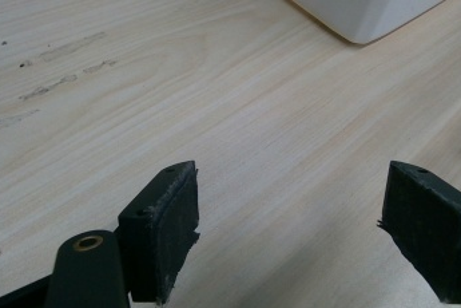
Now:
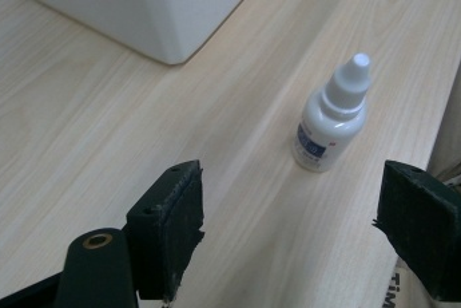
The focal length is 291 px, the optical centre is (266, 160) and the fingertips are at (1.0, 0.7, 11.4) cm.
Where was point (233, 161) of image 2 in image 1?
[405, 147]
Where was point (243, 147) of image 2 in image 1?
[418, 138]
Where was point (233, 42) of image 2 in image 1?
[412, 44]
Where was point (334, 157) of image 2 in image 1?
out of view
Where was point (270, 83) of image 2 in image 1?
[447, 90]
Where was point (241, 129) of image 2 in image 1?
[415, 120]
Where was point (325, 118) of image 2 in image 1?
out of view
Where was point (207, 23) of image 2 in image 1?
[402, 16]
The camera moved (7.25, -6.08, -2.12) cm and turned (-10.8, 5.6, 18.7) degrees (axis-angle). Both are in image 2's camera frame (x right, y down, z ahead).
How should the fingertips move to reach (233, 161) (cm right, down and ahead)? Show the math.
Match in image 1: (405, 147)
Lens distortion: small
Corrected for the turn = (405, 147) rotated by (10.8, -5.6, -18.7) degrees = (356, 54)
Parallax in x = 356 - 233 = 123 px
Pixels from centre = 356 - 266 = 90 px
Depth = (focal length * move right - pixels from centre * move ahead) / parallax = (291 * 7.25 - 90 * (-2.12)) / 123 = (2109.75 - (-190.8)) / 123 = 2300.55 / 123 = 18.7 cm
Right of the camera = (x - centre x) * depth / focal length = (233 - 266) * 18.7 / 291 = -2.1 cm
Down from the camera = (y - centre y) * depth / focal length = (161 - 160) * 18.7 / 291 = 0.1 cm
From the fingertips = (right, down, depth) - fingertips = (-2.1, 0.1, 18.7) - (1.0, 0.7, 11.4) = (-3.1, -0.6, 7.3) cm
Would the fingertips close on that exact spot? no
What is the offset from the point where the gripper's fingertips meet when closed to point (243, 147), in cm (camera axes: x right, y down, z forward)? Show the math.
Match in image 1: (418, 138)
Lens distortion: small
Corrected for the turn = (418, 138) rotated by (10.8, -5.6, -18.7) degrees = (366, 40)
Parallax in x = 366 - 243 = 123 px
Pixels from centre = 366 - 266 = 100 px
Depth = (focal length * move right - pixels from centre * move ahead) / parallax = (291 * 7.25 - 100 * (-2.12)) / 123 = (2109.75 - (-212)) / 123 = 2321.75 / 123 = 18.9 cm
Right of the camera = (x - centre x) * depth / focal length = (243 - 266) * 18.9 / 291 = -1.5 cm
Down from the camera = (y - centre y) * depth / focal length = (147 - 160) * 18.9 / 291 = -0.8 cm
From the fingertips = (right, down, depth) - fingertips = (-1.5, -0.8, 18.9) - (1.0, 0.7, 11.4) = (-2.5, -1.5, 7.5) cm
Would the fingertips close on that exact spot? no
